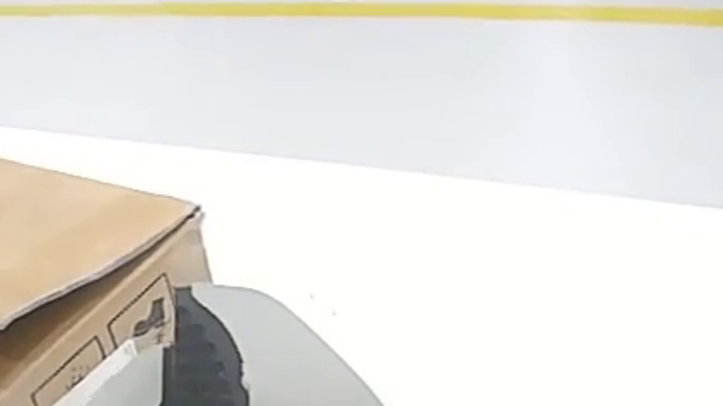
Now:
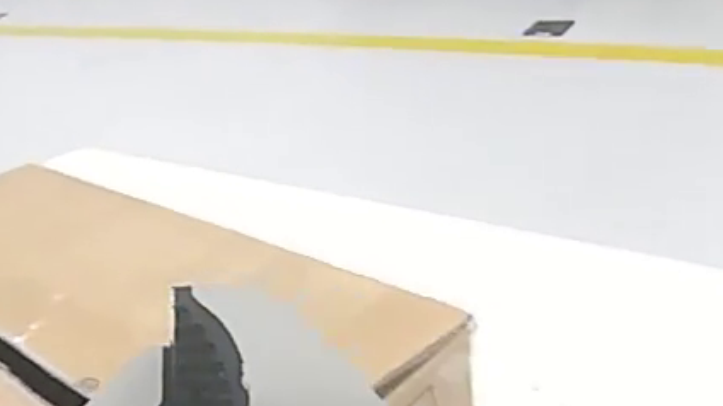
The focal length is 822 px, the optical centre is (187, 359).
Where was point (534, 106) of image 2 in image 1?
[348, 65]
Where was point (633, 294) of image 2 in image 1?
[396, 207]
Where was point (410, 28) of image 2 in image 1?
out of view
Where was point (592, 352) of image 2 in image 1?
[360, 260]
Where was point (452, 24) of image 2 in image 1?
out of view
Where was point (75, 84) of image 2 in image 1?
out of view
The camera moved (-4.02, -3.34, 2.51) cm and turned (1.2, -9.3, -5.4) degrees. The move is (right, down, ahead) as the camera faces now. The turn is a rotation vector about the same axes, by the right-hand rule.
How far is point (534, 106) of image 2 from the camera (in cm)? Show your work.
Same point in image 1: (348, 65)
Lens distortion: too large to triangulate
Depth ~ 196.6 cm
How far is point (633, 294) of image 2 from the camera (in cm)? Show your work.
Same point in image 1: (396, 207)
Lens distortion: too large to triangulate
Depth ~ 50.2 cm
